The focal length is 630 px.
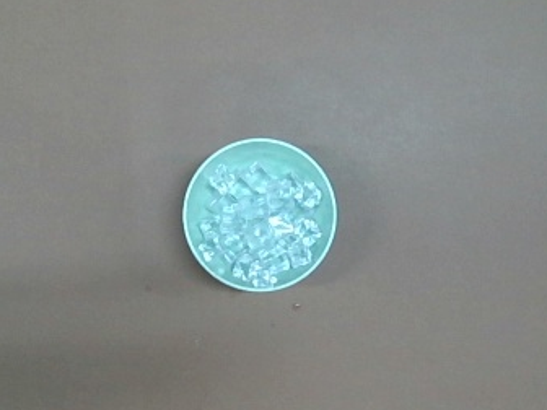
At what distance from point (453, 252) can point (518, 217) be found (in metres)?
0.072

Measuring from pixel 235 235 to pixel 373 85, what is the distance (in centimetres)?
19.3

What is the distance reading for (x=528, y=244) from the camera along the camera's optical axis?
2.018 ft

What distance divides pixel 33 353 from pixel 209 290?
0.595ft

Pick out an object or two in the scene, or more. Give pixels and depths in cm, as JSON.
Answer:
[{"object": "pale green bowl", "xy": [261, 215], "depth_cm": 57.3}]

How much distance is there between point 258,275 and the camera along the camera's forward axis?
571 millimetres

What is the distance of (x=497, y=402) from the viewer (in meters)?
0.619

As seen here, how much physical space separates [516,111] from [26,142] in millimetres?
466

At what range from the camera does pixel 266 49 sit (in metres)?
0.599

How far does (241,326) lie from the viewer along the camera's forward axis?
23.81 inches

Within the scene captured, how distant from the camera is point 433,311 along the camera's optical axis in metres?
0.613

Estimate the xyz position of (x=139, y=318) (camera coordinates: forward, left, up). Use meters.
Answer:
(0.600, 0.130, -0.109)

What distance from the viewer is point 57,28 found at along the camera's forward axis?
58.9 centimetres

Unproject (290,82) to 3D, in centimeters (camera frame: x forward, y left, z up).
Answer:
(60.1, -1.6, 11.5)

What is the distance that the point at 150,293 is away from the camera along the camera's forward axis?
600mm
